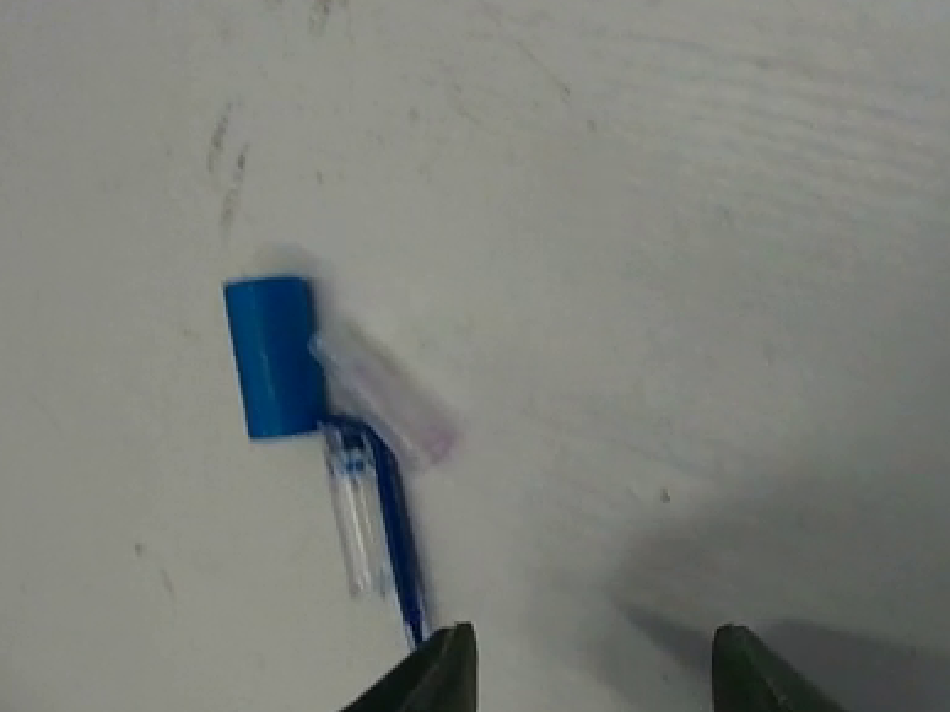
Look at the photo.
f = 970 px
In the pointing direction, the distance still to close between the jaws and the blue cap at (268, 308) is 0.059 metres.
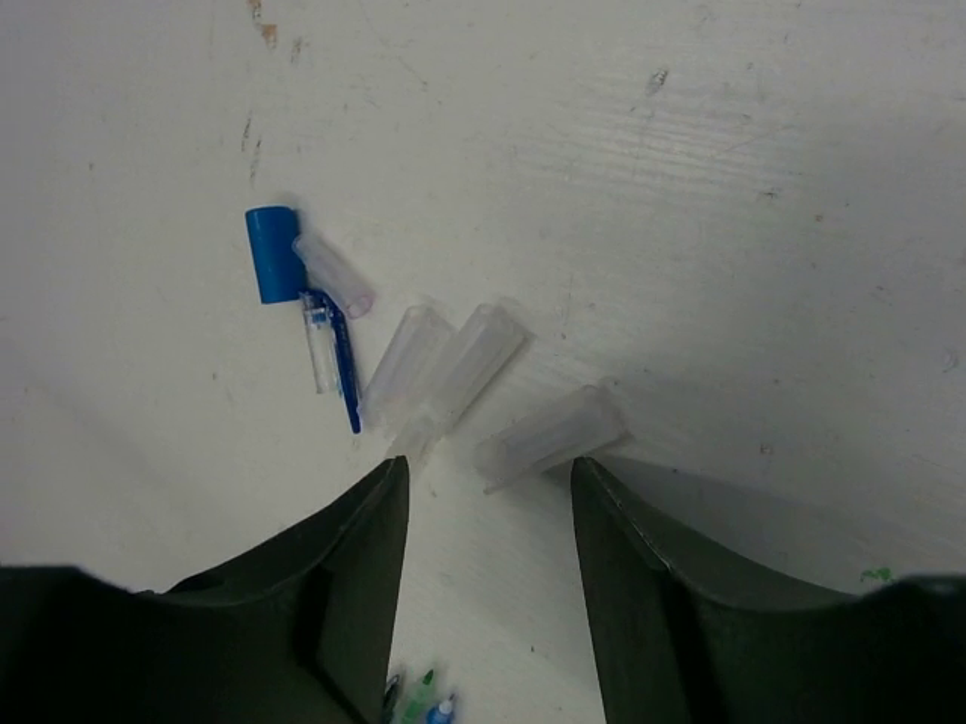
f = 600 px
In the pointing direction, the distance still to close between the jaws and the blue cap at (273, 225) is 0.076 metres.
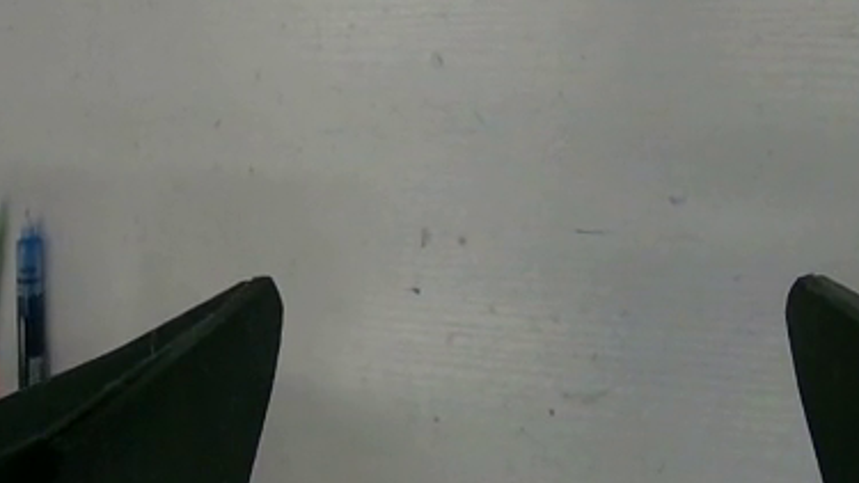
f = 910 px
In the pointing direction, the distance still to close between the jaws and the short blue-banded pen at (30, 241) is 0.136 metres.
